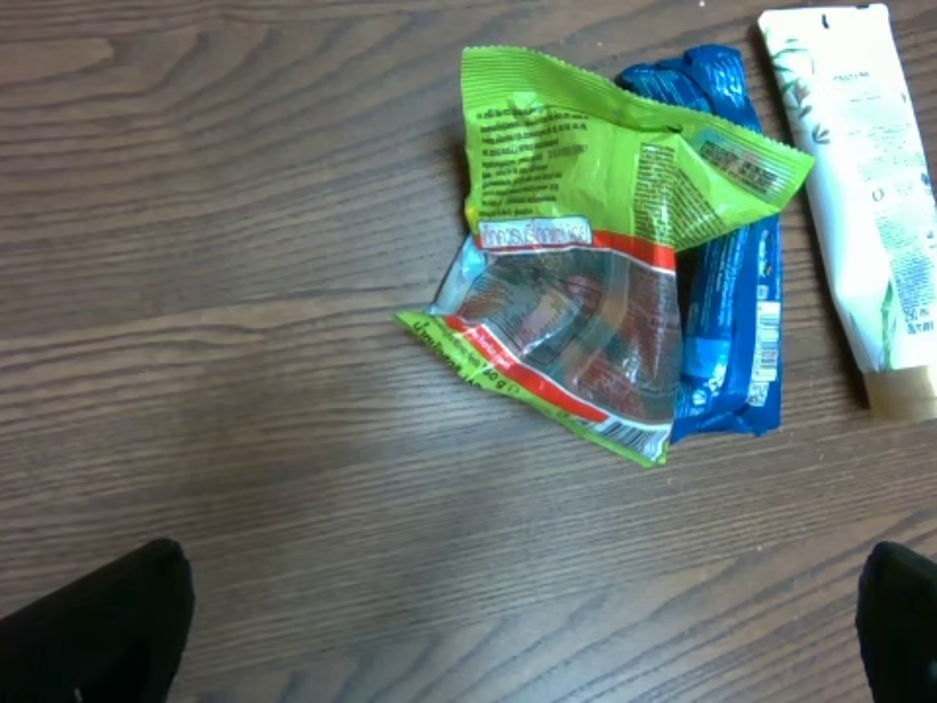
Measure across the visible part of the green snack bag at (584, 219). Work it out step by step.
Real size ≈ 12.8 cm
Endpoints: (503, 393), (641, 98)
Size in pixels = √((641 − 503)² + (393 − 98)²) = 326 px
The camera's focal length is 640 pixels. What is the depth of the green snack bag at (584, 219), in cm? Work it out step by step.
Depth = focal length × real size / size in pixels = 640 × 12.8 / 326 = 25.1 cm
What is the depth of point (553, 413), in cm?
27.7
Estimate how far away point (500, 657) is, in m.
0.29
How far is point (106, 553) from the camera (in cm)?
26.5
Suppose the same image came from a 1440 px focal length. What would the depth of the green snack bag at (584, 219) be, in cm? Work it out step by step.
Depth = focal length × real size / size in pixels = 1440 × 12.8 / 326 = 56.5 cm
